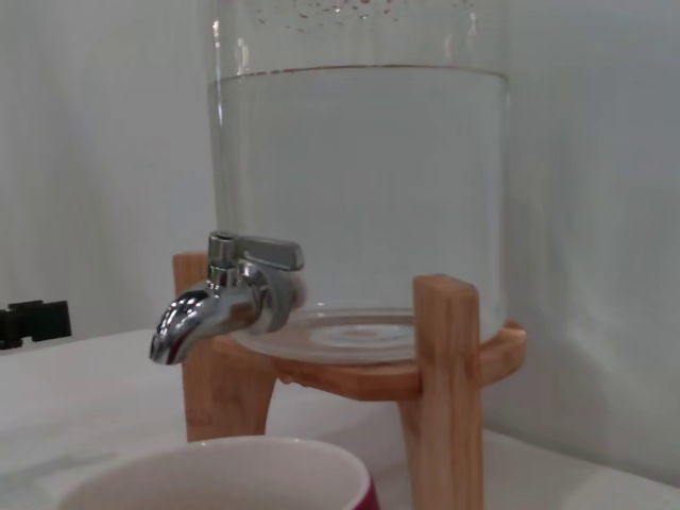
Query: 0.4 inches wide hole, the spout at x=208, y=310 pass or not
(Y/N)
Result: N.
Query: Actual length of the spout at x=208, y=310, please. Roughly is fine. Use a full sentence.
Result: The longest measurement of the spout at x=208, y=310 is around 2 inches.
